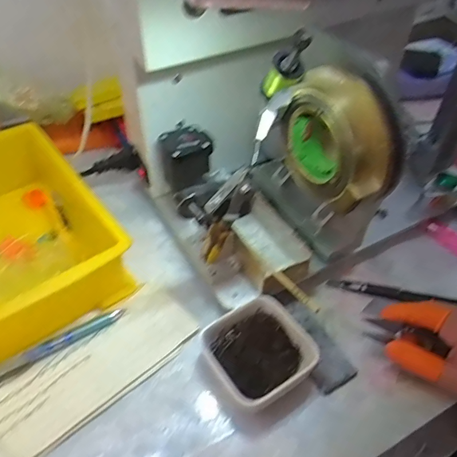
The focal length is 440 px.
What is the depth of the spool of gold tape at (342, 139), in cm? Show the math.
Edges: (339, 69), (339, 213)
Actual size ≈ 11.6 cm
Apparent size = 213 - 69 = 144 px
Distance = focal length * actual size / apparent size = 440 * 11.6 / 144 = 35.4 cm
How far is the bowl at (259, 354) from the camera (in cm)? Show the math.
Edges: (212, 390), (301, 326)
Actual size ≈ 9.4 cm
Apparent size = sqrt((301 - 212)^2 + (390 - 326)^2) = 110 px
Distance = focal length * actual size / apparent size = 440 * 9.4 / 110 = 37.6 cm
